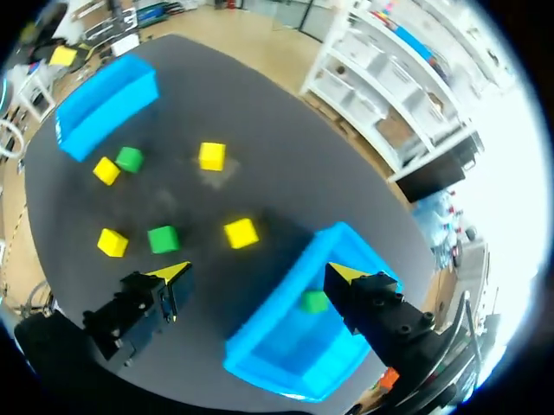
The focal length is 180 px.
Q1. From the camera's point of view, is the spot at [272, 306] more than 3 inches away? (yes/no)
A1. yes

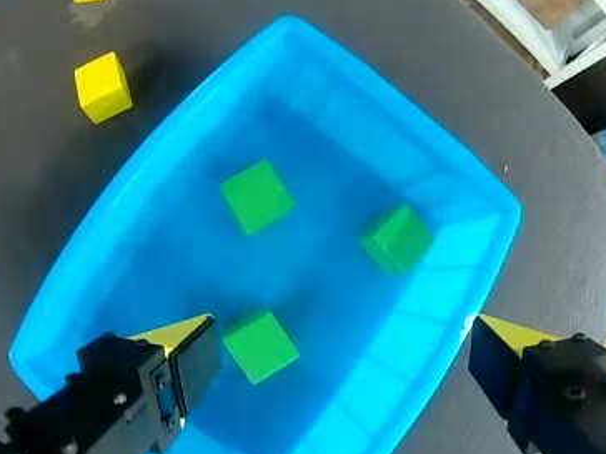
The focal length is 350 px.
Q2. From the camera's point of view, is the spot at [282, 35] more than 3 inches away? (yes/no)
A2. yes

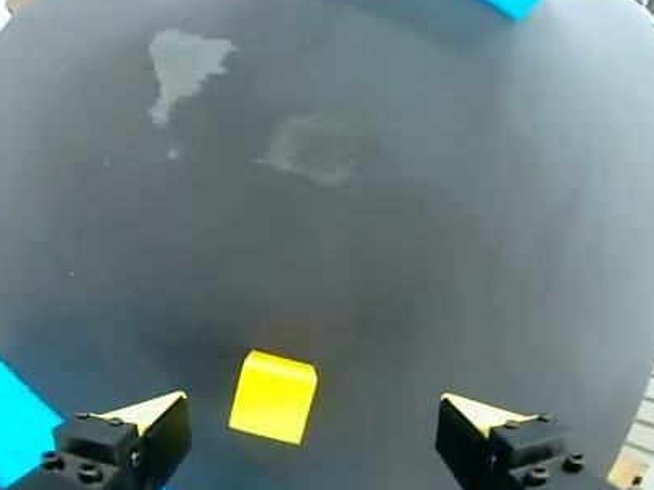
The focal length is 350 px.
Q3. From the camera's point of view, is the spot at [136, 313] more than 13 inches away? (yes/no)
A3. no

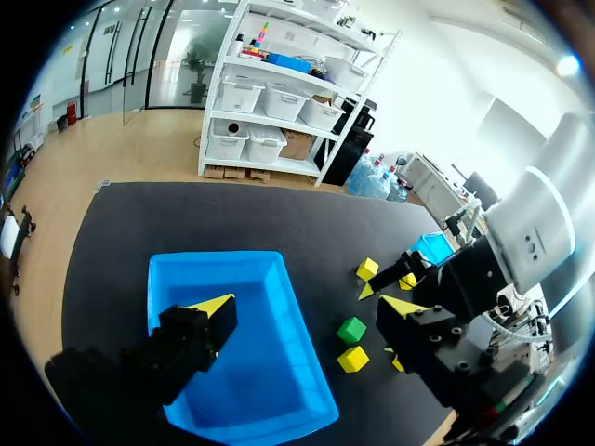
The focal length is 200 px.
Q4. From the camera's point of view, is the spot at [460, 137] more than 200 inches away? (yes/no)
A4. no

